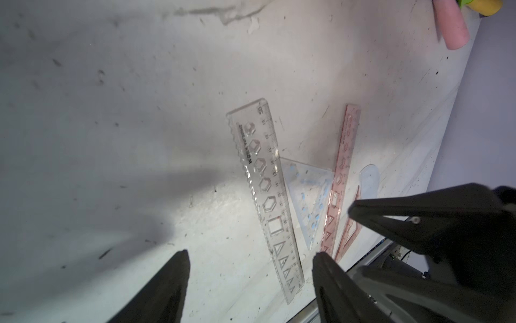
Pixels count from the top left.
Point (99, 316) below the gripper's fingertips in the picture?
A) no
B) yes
B
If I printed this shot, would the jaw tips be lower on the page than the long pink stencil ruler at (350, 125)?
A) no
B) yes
B
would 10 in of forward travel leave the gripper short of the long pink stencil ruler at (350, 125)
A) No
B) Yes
A
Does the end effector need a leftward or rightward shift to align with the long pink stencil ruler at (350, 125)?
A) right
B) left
A
